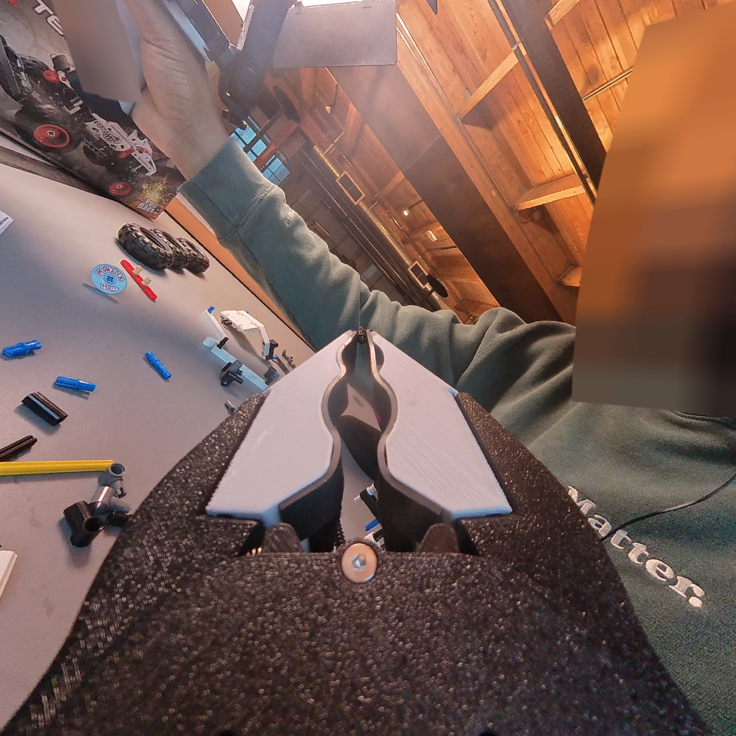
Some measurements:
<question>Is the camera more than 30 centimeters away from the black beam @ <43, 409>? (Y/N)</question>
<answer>N</answer>
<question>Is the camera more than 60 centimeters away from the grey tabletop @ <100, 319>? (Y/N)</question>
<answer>N</answer>
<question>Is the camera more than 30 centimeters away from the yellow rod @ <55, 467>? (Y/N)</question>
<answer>N</answer>
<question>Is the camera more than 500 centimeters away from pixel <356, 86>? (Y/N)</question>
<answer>N</answer>
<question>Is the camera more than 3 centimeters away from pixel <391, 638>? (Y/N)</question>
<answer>Y</answer>
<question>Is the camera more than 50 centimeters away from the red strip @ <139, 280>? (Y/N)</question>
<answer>N</answer>
